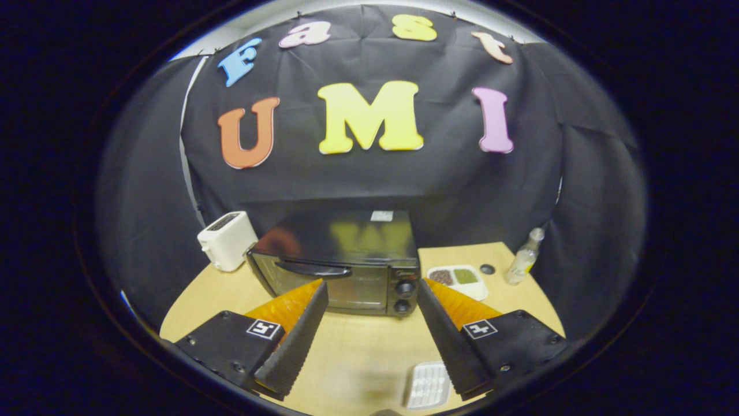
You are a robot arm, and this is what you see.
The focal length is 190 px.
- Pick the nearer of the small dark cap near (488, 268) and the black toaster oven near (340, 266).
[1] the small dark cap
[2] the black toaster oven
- 2
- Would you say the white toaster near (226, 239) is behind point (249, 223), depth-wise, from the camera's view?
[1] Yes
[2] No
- 2
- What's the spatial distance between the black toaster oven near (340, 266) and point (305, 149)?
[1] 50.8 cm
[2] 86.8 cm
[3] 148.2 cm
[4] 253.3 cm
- 1
